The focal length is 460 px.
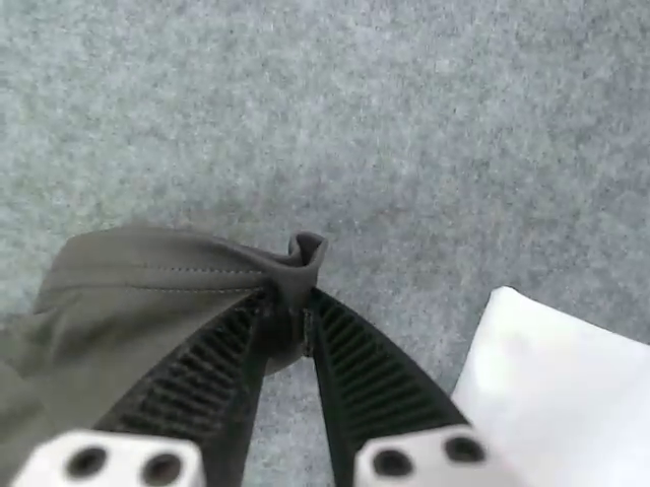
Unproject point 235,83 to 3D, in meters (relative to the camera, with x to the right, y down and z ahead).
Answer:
(-0.030, -0.056, 0.167)

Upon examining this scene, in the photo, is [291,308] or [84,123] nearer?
[291,308]

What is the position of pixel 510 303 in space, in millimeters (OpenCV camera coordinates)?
(70, 24, 169)

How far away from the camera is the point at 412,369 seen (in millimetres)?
99

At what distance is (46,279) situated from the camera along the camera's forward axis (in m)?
0.163

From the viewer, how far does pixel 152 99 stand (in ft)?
0.542

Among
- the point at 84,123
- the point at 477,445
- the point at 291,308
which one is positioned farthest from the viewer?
the point at 84,123

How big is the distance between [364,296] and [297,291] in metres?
0.043

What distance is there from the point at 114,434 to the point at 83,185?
0.373ft

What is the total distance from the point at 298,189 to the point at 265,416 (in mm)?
87

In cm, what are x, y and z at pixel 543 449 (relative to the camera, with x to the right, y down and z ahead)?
(8.1, 7.6, 16.7)

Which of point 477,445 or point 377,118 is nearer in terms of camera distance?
point 477,445

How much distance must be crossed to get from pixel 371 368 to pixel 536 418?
0.101 metres

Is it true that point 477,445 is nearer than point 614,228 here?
Yes

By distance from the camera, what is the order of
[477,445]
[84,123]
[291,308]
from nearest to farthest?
[477,445] → [291,308] → [84,123]

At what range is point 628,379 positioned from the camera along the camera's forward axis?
0.549 feet

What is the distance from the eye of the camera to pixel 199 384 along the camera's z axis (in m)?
0.094

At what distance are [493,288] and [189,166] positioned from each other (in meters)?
0.123

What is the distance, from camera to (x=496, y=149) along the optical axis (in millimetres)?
174

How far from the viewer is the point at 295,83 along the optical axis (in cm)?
16.8

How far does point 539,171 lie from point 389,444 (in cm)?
13.7

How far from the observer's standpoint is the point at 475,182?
17.4 centimetres

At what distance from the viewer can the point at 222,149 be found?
16.8 cm
